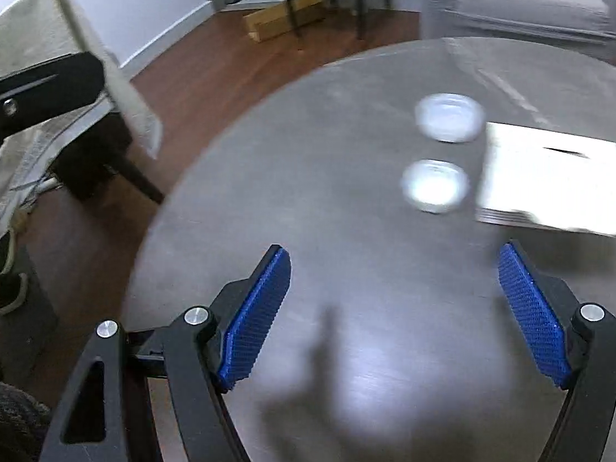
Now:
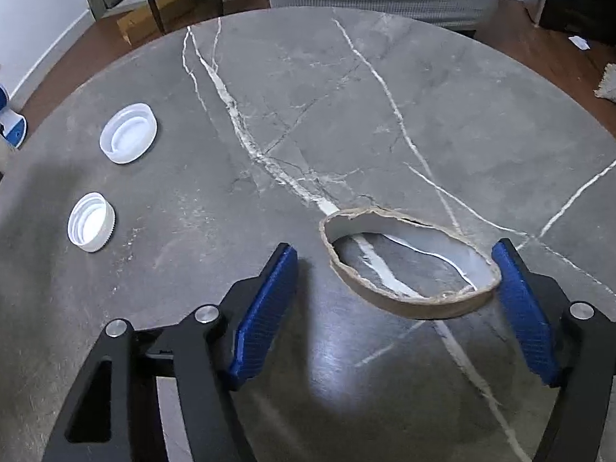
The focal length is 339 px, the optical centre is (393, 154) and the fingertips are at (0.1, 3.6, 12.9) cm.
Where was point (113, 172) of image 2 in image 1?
[434, 147]
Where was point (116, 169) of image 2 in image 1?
[436, 144]
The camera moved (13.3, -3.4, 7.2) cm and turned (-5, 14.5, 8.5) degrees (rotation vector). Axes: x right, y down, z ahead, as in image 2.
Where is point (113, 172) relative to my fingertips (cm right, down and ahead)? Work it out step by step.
In image 1: (434, 147)
Lens distortion: too large to triangulate
Depth ≈ 14.6 cm
Right of the camera ≈ -16.2 cm
Down from the camera ≈ 1.1 cm
From the fingertips = (right, down, depth) - fingertips = (-16.2, 1.1, 14.6) - (0.1, 3.6, 12.9) = (-16.3, -2.5, 1.7) cm
Is that point where the fingertips would close? no
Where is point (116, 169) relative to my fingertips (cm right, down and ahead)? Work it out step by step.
In image 1: (436, 144)
Lens distortion: too large to triangulate
Depth ≈ 14.8 cm
Right of the camera ≈ -16.2 cm
Down from the camera ≈ 0.9 cm
From the fingertips = (right, down, depth) - fingertips = (-16.2, 0.9, 14.8) - (0.1, 3.6, 12.9) = (-16.3, -2.7, 1.9) cm
Is that point where the fingertips would close? no
